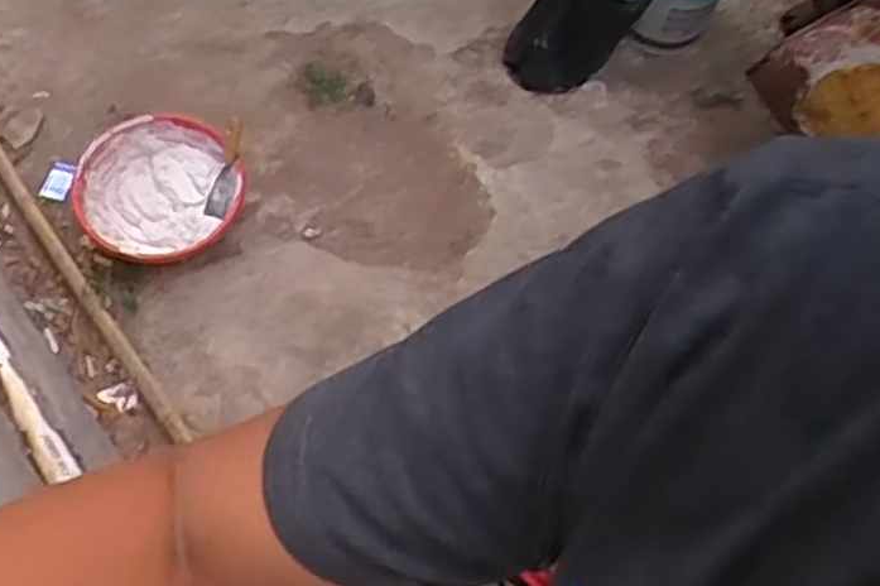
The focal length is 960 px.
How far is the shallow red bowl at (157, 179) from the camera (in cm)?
154.8
